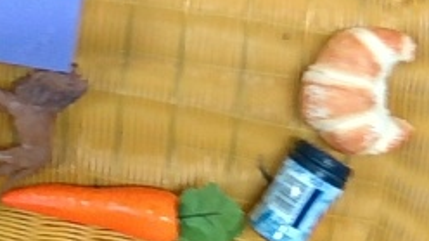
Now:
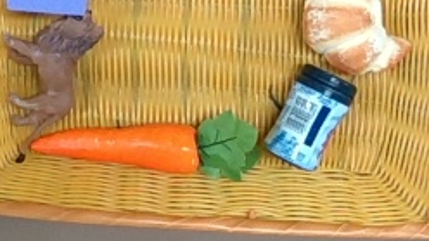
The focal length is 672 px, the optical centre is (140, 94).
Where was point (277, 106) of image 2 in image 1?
[266, 179]
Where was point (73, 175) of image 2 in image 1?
[43, 234]
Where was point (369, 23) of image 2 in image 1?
[371, 105]
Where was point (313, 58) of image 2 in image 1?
[309, 132]
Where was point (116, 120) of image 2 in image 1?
[94, 178]
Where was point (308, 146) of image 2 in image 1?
[295, 228]
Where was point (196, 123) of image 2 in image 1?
[178, 190]
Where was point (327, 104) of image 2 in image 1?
[319, 187]
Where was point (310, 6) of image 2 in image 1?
[310, 80]
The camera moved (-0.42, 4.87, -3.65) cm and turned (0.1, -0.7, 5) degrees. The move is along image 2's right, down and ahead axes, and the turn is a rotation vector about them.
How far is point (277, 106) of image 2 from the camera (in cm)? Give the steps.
Same point in image 1: (266, 179)
Lens distortion: small
With the camera's turn undone = (266, 179) rotated by (-0.1, 0.7, -5) degrees = (282, 169)
Shift in y = 169 − 106 = 63 px
Pixels from centre = 169 − 94 = 75 px
Depth = (focal length × move down − pixels from centre × move ahead) ÷ shift = (672 × 4.87 − 75 × (-3.65)) ÷ 63 = (3272.64 − (-273.75)) ÷ 63 = 3546.39 ÷ 63 = 56.3 cm
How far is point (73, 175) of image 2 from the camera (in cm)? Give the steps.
Same point in image 1: (43, 234)
Lens distortion: small
With the camera's turn undone = (43, 234) rotated by (-0.1, 0.7, -5) degrees = (64, 243)
Shift in y = 243 − 175 = 68 px
Pixels from centre = 243 − 94 = 149 px
Depth = (focal length × move down − pixels from centre × move ahead) ÷ shift = (672 × 4.87 − 149 × (-3.65)) ÷ 68 = (3272.64 − (-543.85)) ÷ 68 = 3816.49 ÷ 68 = 56.1 cm
